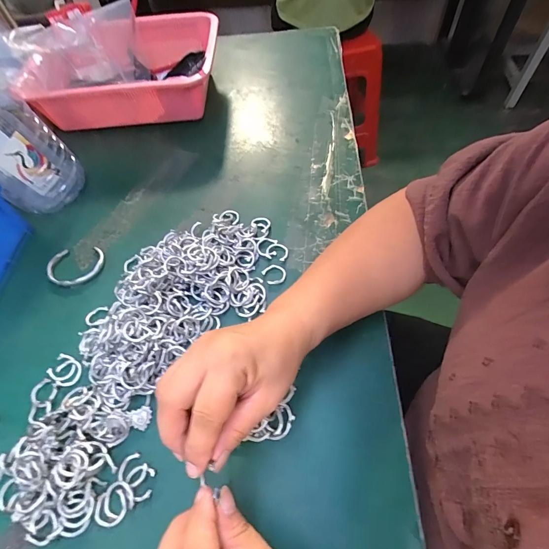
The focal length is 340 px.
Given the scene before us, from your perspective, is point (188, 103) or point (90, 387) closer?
point (90, 387)

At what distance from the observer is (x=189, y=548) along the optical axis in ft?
0.556

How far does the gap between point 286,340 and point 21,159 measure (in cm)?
38.9

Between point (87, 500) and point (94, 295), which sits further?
point (94, 295)

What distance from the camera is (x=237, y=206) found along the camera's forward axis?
43.1cm

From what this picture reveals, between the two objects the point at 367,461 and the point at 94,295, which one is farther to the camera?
the point at 94,295

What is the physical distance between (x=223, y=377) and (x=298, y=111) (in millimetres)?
465

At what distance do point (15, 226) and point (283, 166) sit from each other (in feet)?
1.162

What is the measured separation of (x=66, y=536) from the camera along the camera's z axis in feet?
0.864

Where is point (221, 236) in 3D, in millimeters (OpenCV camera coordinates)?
(-63, -45, 401)

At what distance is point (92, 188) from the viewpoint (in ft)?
1.554

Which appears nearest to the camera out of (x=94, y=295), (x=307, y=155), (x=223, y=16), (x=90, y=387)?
(x=90, y=387)

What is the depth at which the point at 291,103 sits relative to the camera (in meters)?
0.542

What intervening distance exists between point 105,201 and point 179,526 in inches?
16.01

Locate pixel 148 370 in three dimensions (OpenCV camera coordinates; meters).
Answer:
(-0.119, 0.090, 0.315)

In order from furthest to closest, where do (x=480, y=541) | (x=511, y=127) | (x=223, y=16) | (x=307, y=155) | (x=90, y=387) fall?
(x=511, y=127) > (x=223, y=16) > (x=307, y=155) > (x=90, y=387) > (x=480, y=541)

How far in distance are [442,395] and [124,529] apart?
0.270 meters

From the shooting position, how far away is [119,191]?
0.467 metres

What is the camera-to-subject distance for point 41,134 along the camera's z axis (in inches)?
16.52

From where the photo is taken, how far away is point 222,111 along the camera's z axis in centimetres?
55.9

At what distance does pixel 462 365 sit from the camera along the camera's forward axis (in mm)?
243

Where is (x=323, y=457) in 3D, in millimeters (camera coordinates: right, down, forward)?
(42, 155, 284)

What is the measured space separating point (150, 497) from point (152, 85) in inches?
19.21
